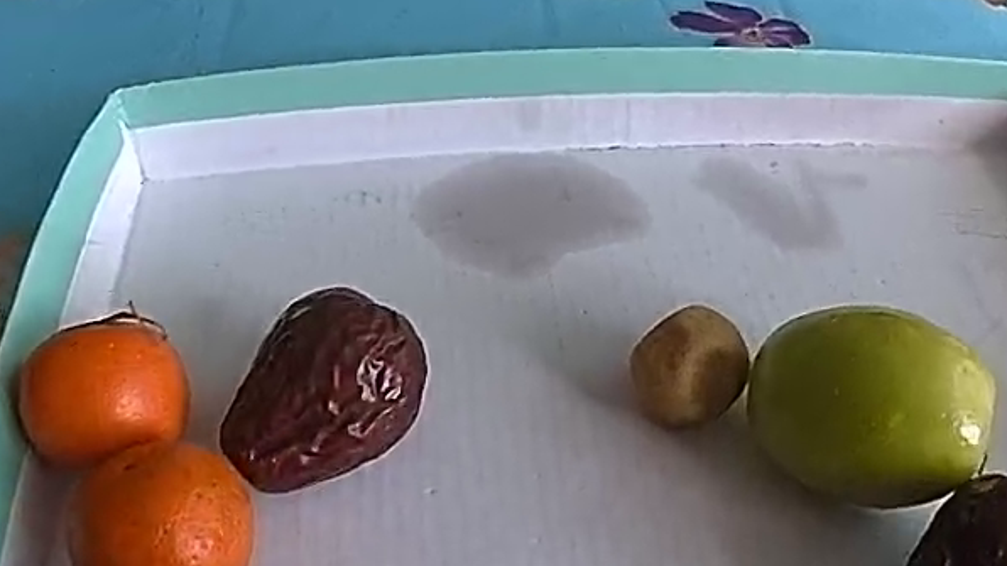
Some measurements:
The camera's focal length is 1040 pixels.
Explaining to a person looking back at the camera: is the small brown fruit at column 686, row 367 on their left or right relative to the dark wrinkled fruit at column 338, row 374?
Left.
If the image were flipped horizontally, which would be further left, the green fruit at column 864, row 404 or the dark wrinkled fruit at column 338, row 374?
The green fruit.
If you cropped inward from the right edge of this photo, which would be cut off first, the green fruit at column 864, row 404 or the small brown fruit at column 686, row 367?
The green fruit.
